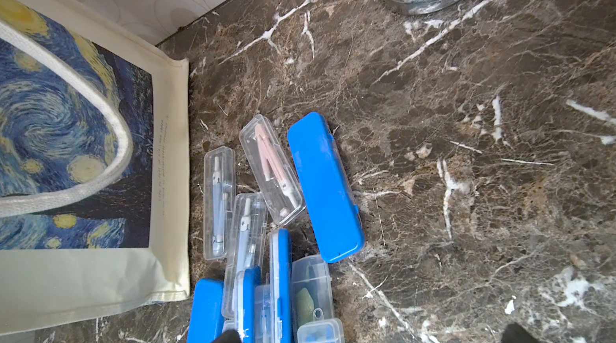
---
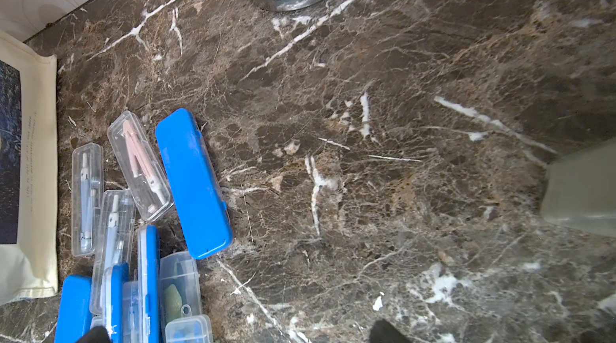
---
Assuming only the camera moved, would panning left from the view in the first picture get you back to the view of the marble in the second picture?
no
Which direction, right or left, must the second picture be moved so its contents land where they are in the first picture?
right
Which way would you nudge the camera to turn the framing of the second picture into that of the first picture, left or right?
left
